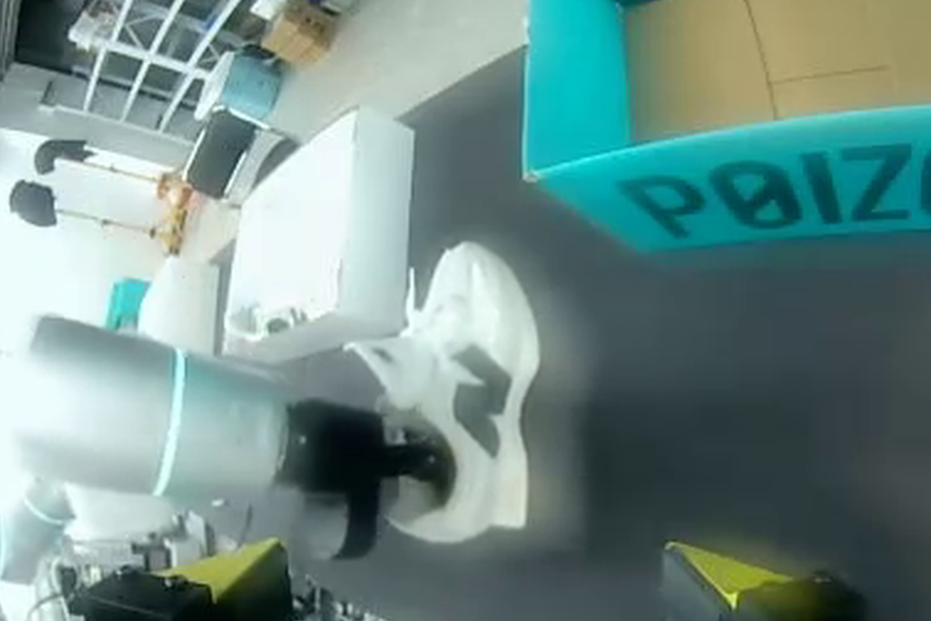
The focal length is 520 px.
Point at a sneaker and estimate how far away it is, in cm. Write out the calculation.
Position in the image: (461, 368)
Endpoints: (429, 284), (488, 526)
Apparent size = √((488 − 429)² + (526 − 284)²) = 249 px
True size ≈ 23.7 cm
Distance from the camera = focal length × true size / apparent size = 520 × 23.7 / 249 = 49.5 cm
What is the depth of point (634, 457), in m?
0.41
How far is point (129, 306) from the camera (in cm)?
155.5
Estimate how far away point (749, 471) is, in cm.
34.2
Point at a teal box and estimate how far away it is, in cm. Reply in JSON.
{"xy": [846, 149], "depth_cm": 20.5}
